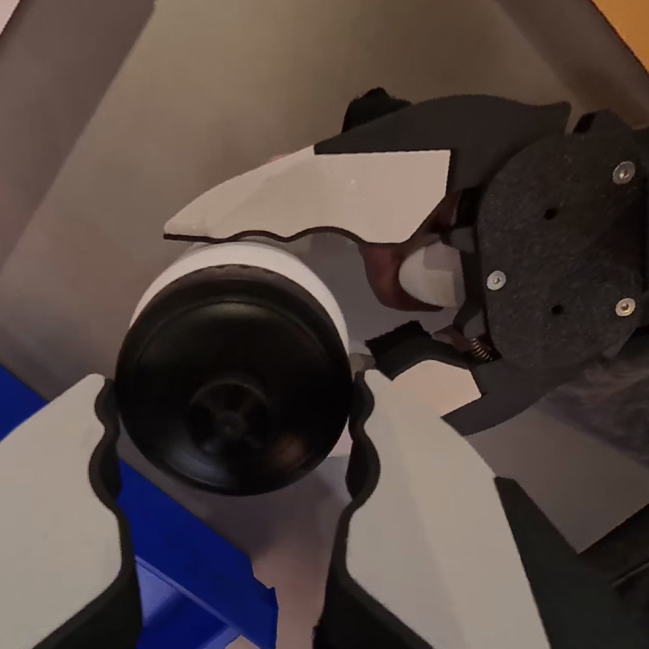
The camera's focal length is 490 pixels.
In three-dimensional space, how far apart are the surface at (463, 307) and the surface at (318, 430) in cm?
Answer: 8.2cm
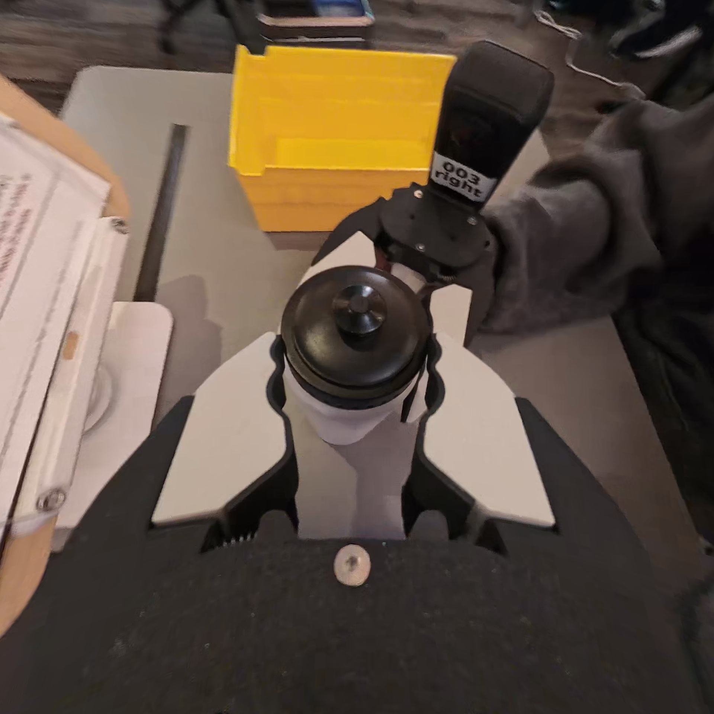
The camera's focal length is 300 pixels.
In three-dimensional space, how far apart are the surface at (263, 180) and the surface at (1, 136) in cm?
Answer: 18.4cm
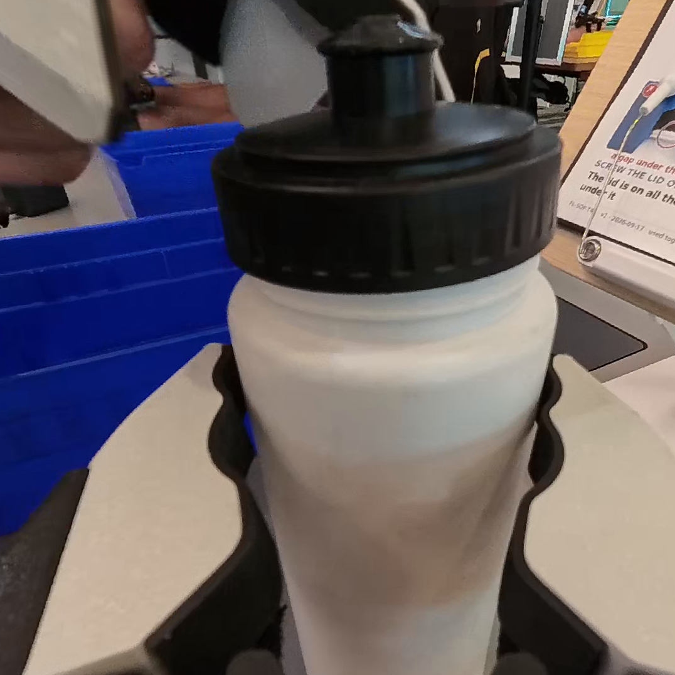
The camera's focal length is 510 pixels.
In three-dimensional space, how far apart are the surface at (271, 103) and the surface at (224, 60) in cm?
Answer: 1.6cm
